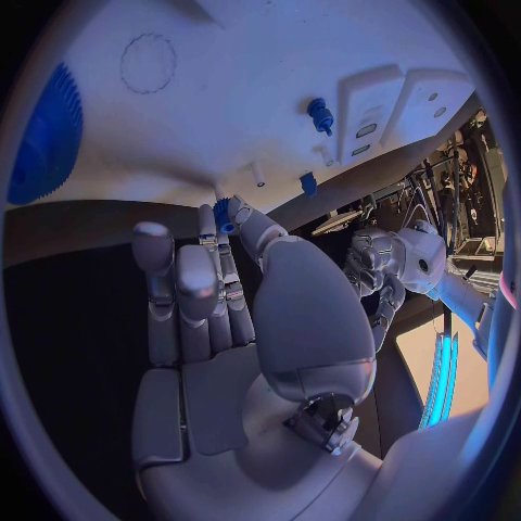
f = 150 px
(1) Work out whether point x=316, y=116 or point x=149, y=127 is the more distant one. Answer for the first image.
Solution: Point x=316, y=116
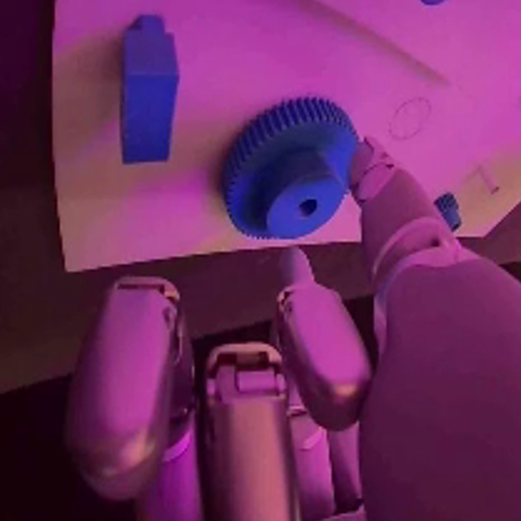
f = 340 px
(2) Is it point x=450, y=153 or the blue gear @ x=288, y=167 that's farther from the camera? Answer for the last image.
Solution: Point x=450, y=153
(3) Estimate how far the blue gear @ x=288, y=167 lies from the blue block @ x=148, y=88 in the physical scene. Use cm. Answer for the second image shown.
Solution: Approximately 6.4 centimetres
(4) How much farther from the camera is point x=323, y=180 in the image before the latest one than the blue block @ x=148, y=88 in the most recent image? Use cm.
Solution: 14.3 centimetres
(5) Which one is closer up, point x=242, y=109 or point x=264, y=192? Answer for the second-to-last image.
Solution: Point x=242, y=109
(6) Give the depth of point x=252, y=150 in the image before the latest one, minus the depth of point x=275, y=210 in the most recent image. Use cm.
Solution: -2.6 centimetres
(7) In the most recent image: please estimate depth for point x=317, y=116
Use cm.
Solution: Approximately 12.2 centimetres
